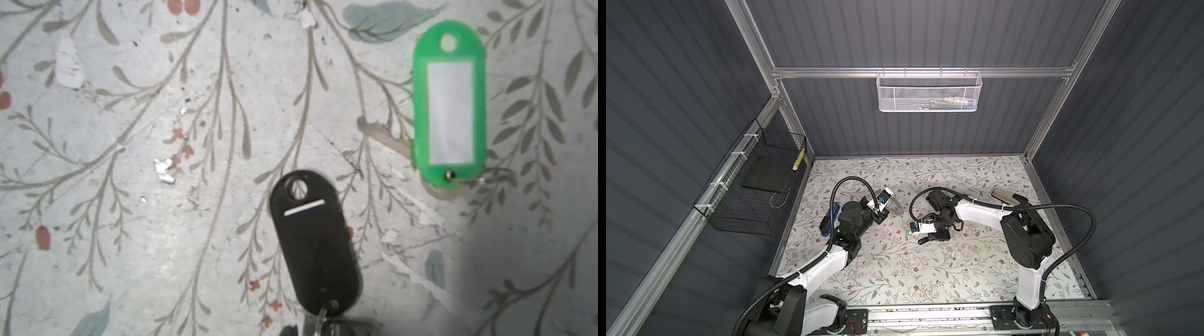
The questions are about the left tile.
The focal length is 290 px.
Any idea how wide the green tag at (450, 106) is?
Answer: 0.9in
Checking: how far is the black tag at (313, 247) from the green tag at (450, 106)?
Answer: 2.4in
